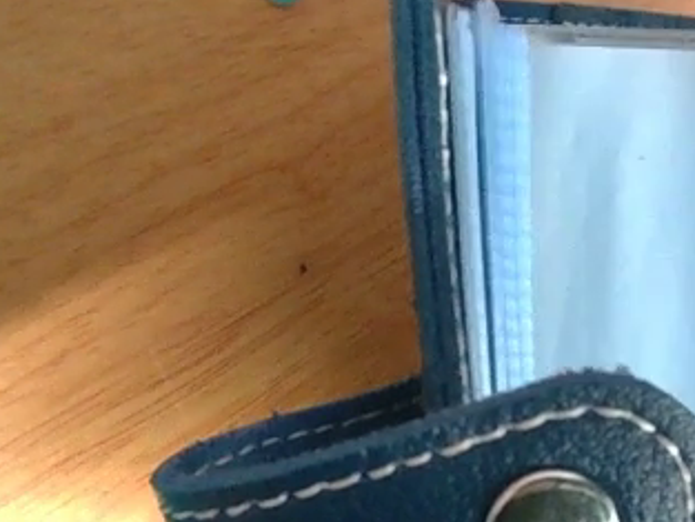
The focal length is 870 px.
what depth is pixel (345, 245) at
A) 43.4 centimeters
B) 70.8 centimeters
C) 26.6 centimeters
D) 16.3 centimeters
D)

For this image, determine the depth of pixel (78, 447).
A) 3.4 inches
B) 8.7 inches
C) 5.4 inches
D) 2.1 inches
C)

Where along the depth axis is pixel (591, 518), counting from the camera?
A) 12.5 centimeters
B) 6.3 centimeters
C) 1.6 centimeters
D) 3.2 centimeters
B)

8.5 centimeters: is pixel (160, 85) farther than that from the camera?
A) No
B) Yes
B)

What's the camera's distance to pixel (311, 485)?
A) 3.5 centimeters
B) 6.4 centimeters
B)

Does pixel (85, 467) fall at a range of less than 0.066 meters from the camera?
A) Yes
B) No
B)

